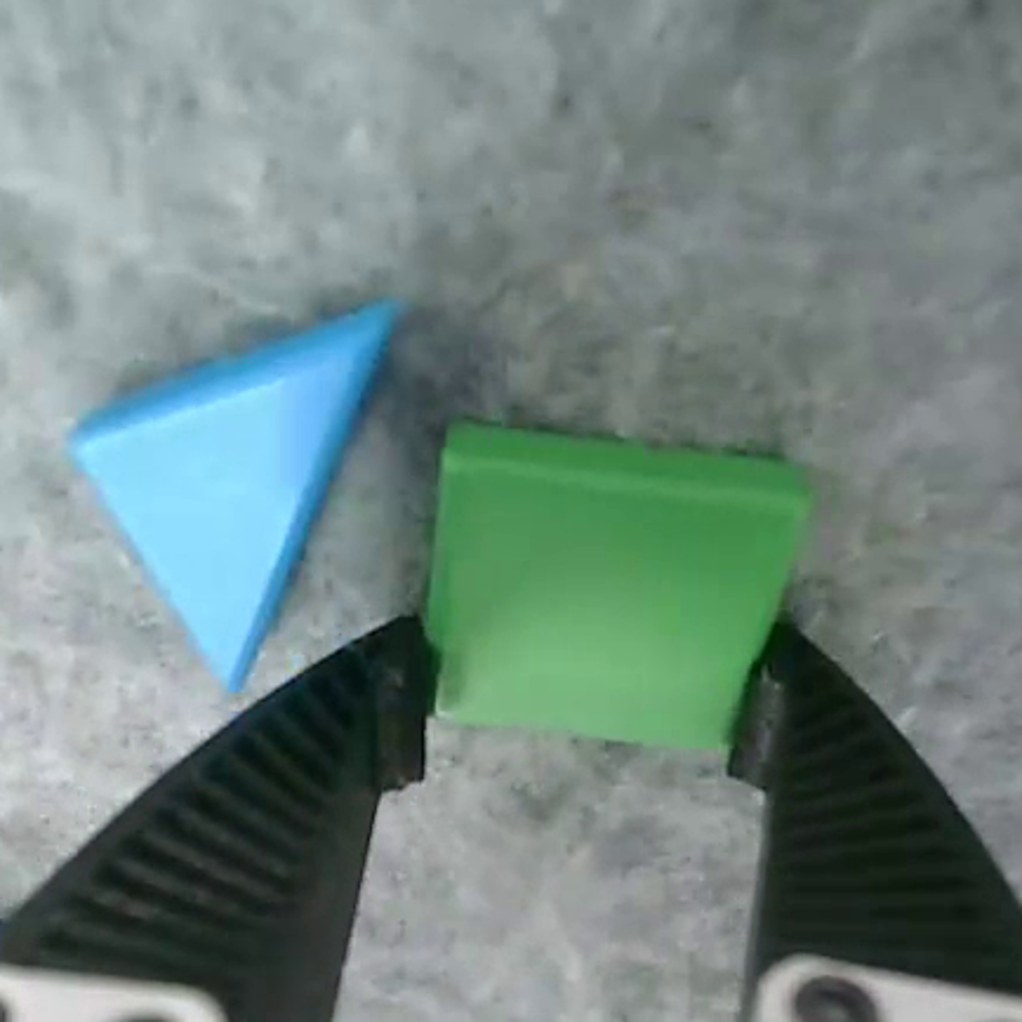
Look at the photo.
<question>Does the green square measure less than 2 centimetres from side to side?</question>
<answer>No</answer>
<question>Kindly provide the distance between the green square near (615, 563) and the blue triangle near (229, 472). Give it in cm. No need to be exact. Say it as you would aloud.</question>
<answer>Four centimetres</answer>
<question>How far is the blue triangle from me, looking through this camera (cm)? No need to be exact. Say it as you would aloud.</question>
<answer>Ten centimetres</answer>
